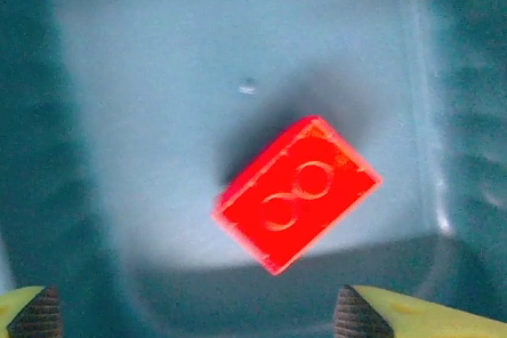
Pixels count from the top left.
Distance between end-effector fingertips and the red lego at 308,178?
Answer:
around 7.2 centimeters
